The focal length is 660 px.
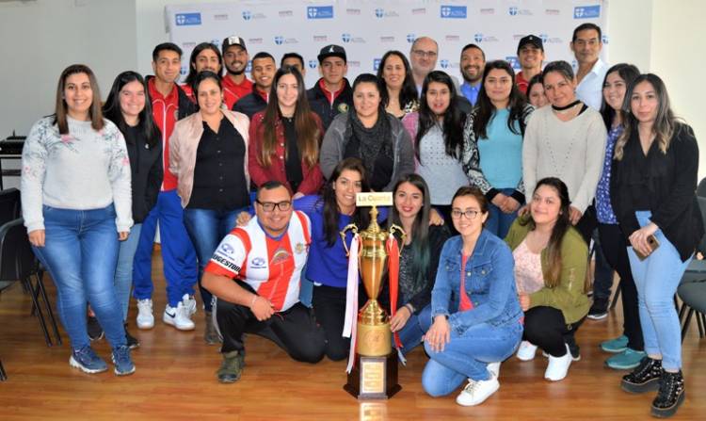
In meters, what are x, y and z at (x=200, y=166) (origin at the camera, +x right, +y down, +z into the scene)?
(-0.82, -0.24, 3.56)

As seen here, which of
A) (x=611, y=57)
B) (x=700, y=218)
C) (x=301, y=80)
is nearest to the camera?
(x=700, y=218)

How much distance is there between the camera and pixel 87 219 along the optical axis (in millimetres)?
3082

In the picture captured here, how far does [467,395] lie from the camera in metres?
2.92

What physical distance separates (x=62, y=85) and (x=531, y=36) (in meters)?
3.02

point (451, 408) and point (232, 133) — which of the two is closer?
point (451, 408)

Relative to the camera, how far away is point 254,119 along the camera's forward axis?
3.67 meters

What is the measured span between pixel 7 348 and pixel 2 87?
4.78 m

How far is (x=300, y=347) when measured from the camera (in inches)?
131

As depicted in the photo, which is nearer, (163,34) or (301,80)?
(301,80)

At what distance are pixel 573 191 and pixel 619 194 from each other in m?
0.43

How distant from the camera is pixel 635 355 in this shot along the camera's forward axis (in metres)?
3.30

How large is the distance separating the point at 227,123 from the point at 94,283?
3.60 ft

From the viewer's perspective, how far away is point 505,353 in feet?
9.82

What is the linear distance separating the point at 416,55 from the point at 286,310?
1.97 m

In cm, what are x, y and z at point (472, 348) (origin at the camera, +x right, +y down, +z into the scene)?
(53, 61, 293)

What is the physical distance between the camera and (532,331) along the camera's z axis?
3.13 metres

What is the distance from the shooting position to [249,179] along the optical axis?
12.2ft

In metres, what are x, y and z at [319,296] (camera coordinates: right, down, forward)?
(-0.18, 0.45, 3.48)

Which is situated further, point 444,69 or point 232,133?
point 444,69

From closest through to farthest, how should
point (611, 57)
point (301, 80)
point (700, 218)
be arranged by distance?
point (700, 218) → point (301, 80) → point (611, 57)

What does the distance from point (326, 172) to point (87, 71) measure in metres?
1.25

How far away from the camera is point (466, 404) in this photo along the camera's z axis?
2904mm
